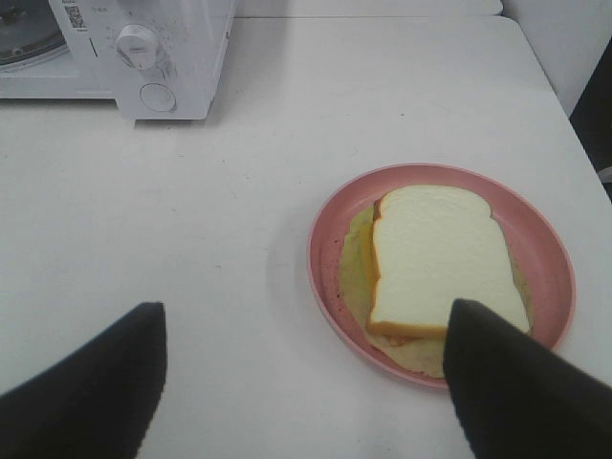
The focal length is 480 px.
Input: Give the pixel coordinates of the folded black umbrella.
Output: I don't see a folded black umbrella.
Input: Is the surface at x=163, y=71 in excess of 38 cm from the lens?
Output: yes
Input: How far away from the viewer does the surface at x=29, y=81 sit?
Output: It's roughly 49.1 cm from the lens.
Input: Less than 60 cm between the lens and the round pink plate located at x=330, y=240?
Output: yes
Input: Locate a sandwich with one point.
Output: x=435, y=269
